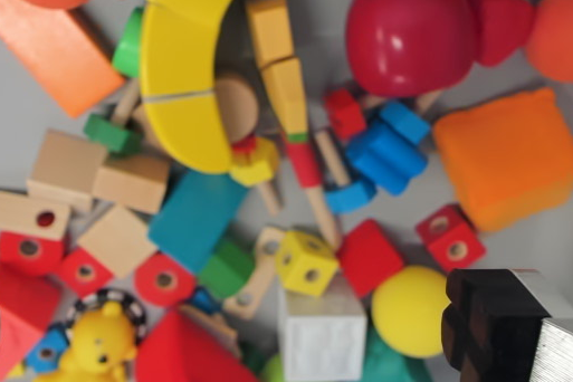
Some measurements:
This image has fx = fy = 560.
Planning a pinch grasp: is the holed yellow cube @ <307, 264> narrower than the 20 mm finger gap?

Nope.

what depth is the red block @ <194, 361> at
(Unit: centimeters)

Approximately 40.0 cm.

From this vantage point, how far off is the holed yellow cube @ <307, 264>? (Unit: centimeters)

The camera is 40.0 cm from the holed yellow cube @ <307, 264>.

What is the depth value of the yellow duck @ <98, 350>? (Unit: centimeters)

The depth is 41.1 cm.

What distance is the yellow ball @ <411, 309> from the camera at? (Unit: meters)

Around 0.389 m.

